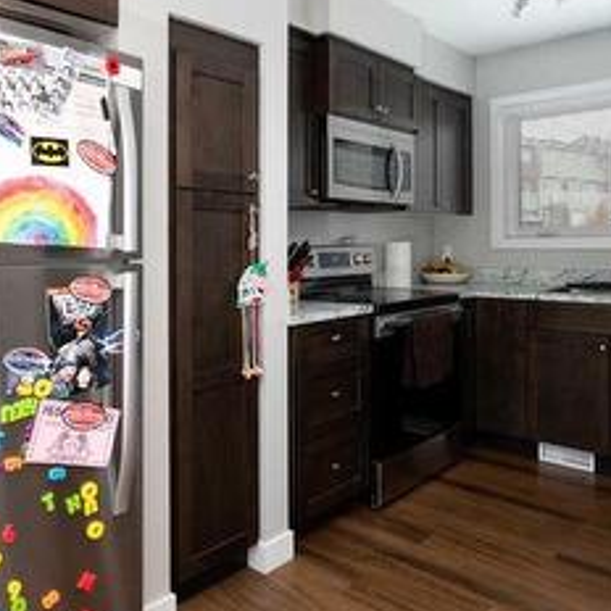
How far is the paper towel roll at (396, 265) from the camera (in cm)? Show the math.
Edge pixels: (398, 241), (398, 288)
Actual size ≈ 27.8 cm
Size in the image = 288 - 241 = 47 px
Focal length ≈ 600 px
Depth = focal length · actual size / size in the image = 600 · 27.8 / 47 = 354.9 cm
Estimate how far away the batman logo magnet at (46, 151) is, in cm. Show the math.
Edge pixels: (29, 151), (69, 151)
Actual size ≈ 8.6 cm
Size in the image = 69 - 29 = 40 px
Depth = focal length · actual size / size in the image = 600 · 8.6 / 40 = 129.0 cm
